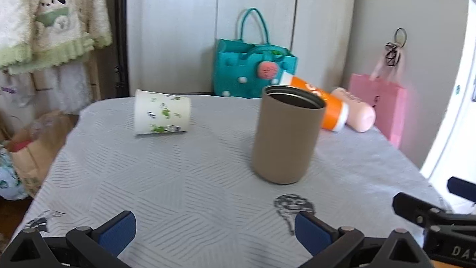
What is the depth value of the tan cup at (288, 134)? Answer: Approx. 9.9 in
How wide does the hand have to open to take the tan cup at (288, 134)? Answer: Approx. 2.8 in
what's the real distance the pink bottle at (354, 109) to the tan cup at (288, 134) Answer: Approx. 10.6 in
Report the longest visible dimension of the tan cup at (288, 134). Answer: Approx. 4.6 in
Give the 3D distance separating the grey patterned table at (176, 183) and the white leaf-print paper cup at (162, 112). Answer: Approx. 4.4 in
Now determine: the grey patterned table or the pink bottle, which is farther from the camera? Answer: The pink bottle
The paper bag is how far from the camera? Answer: Approx. 29.1 in
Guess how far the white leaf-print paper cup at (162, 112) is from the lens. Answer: Approx. 13.3 in
